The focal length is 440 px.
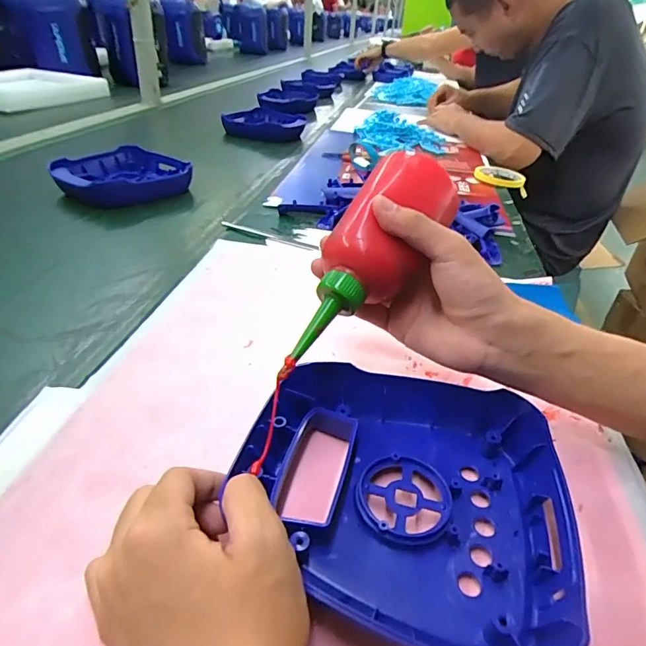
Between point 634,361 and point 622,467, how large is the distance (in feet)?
0.259

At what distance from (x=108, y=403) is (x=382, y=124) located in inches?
37.57

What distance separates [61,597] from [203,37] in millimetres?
2724

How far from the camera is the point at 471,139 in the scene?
3.386 feet

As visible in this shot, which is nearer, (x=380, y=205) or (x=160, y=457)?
(x=380, y=205)

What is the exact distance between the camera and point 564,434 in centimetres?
32.5

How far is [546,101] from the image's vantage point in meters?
0.902

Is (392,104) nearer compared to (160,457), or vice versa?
(160,457)

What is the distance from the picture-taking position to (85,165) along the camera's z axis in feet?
2.351

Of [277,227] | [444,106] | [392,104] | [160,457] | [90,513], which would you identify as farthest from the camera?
[392,104]

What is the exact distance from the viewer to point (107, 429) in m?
0.299

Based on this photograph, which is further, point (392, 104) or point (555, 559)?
point (392, 104)

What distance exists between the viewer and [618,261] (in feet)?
5.842

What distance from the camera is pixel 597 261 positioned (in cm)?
181.0

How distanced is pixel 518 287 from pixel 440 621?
0.377 meters

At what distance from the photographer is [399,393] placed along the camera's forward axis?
31.8 cm

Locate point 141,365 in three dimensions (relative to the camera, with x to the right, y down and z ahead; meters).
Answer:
(-0.146, 0.034, 0.355)

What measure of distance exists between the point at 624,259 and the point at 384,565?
6.484 ft

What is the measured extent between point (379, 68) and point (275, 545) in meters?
2.358

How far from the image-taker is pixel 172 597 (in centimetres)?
16.7

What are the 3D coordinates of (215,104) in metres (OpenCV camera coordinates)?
(-0.386, -0.782, 1.583)

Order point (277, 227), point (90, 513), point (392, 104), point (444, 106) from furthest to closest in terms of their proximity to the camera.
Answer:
point (392, 104) > point (444, 106) > point (277, 227) > point (90, 513)

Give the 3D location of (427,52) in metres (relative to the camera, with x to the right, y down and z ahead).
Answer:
(0.453, -1.179, 1.933)
